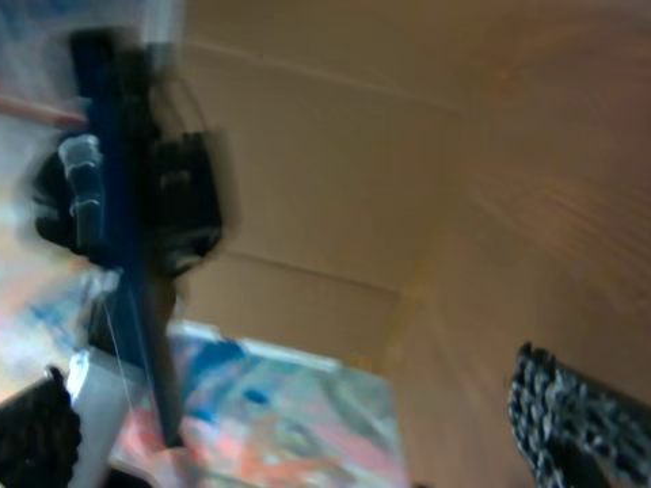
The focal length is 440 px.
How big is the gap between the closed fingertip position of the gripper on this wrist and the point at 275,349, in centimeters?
95.9

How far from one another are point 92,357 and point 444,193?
2.346ft

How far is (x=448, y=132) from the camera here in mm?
834

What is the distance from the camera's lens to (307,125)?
831 mm

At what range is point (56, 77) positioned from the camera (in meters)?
0.856

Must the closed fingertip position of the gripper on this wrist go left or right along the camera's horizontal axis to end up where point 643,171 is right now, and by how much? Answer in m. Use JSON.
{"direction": "right", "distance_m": 0.297}

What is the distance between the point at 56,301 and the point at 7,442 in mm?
1149

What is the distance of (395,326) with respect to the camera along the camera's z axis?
997mm

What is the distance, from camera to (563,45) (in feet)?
2.053

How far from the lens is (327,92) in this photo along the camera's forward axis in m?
0.808

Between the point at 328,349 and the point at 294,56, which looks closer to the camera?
the point at 294,56

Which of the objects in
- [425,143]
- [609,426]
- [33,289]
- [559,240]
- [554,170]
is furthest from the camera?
[33,289]

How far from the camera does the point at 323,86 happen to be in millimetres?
803

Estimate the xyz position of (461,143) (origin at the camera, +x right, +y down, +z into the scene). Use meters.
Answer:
(0.249, -0.187, 0.839)

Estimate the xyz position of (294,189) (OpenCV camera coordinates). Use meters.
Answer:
(-0.062, -0.110, 0.879)

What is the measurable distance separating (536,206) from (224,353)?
753 millimetres

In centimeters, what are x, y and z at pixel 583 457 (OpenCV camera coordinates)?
(3.9, 3.3, 7.2)

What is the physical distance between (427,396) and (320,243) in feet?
1.164

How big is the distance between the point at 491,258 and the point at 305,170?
0.379 m

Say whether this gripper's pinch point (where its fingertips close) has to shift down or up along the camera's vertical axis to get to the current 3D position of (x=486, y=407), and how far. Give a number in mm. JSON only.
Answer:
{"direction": "down", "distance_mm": 173}

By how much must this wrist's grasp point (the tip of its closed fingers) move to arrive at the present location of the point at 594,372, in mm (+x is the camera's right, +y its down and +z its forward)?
(251, 81, 325)

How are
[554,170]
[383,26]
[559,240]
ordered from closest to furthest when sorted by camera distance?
[559,240] < [554,170] < [383,26]

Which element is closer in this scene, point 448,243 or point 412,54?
point 412,54

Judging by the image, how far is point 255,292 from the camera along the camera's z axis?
967 mm

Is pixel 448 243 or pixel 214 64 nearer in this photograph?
pixel 214 64

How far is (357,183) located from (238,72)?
1.008 feet

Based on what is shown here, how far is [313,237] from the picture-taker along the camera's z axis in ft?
3.018
